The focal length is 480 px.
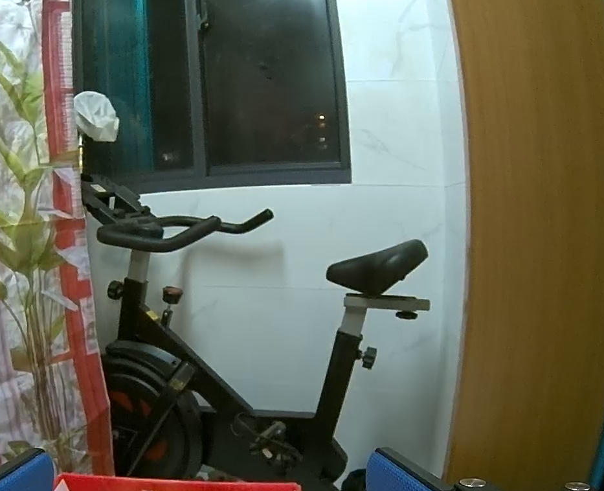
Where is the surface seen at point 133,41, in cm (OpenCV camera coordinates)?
(-60.7, -82.1, 169.9)

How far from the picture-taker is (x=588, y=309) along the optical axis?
27.71 inches

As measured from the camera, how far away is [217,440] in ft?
4.206

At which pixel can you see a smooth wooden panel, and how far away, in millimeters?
(537,177), 712 millimeters

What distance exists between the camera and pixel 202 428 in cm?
125.8

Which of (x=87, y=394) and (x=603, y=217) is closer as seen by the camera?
(x=603, y=217)

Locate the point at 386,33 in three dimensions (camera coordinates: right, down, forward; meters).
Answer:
(0.268, -0.629, 1.324)

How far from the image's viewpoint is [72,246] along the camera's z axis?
1.078 meters

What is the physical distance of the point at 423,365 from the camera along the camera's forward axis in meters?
1.385

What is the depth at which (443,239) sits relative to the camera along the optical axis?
1.350 m

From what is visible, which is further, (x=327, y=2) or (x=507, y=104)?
(x=327, y=2)

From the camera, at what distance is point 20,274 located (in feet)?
2.984

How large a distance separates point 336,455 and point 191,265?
73.5 cm

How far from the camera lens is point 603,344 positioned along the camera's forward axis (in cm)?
70.0

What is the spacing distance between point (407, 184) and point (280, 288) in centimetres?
48.9

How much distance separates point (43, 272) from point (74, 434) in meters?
0.417

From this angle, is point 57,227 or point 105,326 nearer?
point 57,227

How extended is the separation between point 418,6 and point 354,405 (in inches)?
47.99
